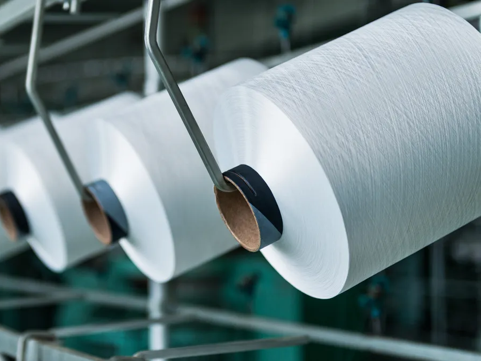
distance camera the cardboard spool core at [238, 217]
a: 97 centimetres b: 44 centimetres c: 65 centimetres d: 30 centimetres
a

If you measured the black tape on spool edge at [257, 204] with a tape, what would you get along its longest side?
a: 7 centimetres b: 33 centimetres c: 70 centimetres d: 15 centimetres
a

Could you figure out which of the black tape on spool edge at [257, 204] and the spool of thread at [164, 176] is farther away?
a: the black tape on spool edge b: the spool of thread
b

